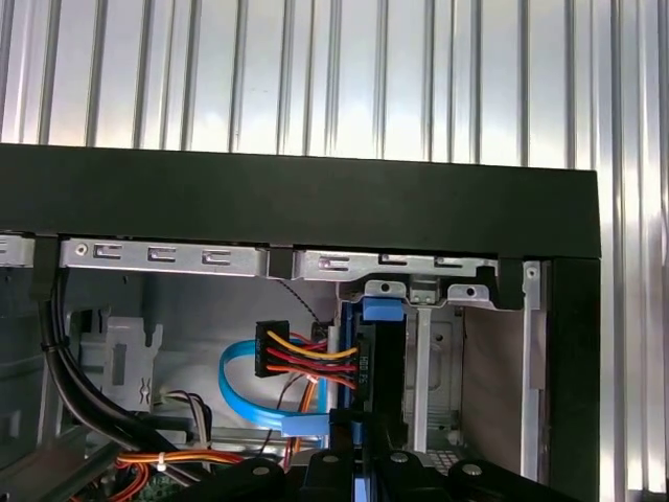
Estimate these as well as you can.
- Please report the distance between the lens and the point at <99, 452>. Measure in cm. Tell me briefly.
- Depth: 26.7 cm.
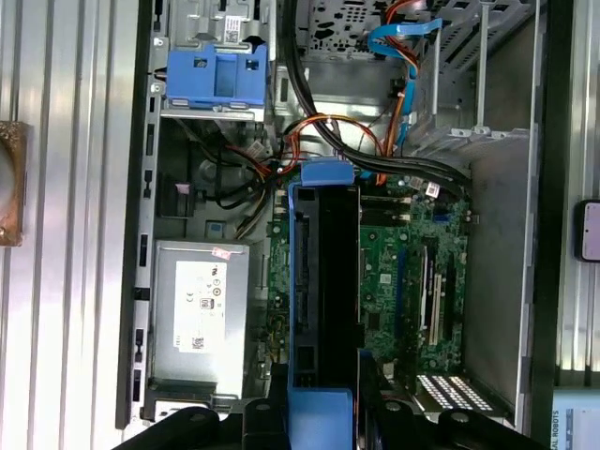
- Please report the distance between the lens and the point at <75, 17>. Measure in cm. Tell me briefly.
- Depth: 47.3 cm.
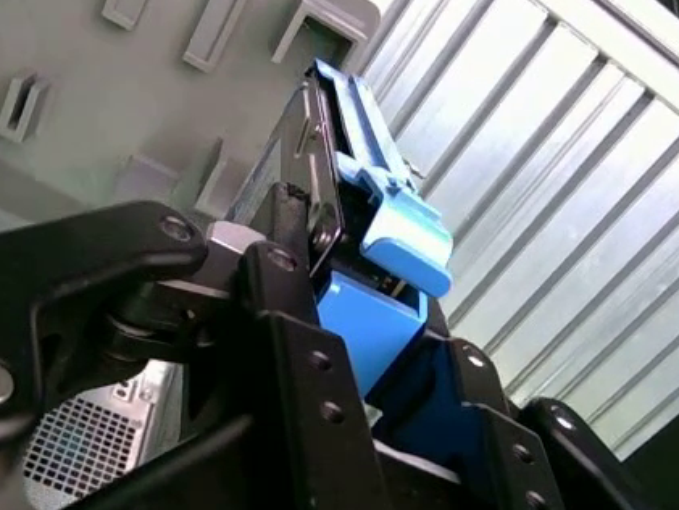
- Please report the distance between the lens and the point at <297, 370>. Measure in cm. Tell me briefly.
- Depth: 8.5 cm.
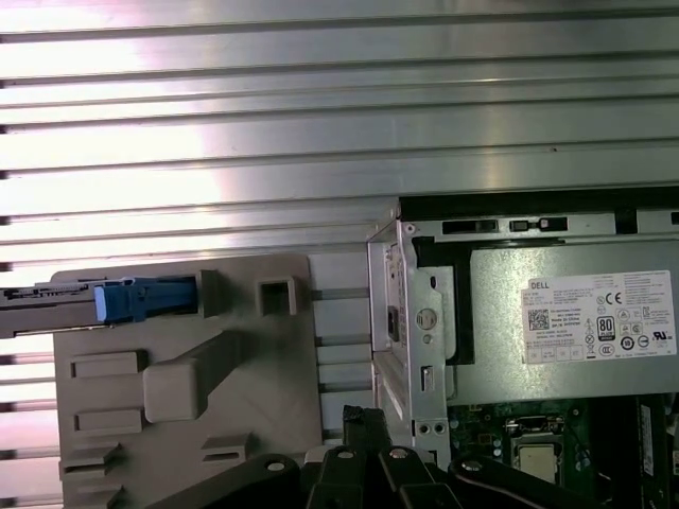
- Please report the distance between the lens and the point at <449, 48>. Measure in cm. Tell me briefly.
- Depth: 37.1 cm.
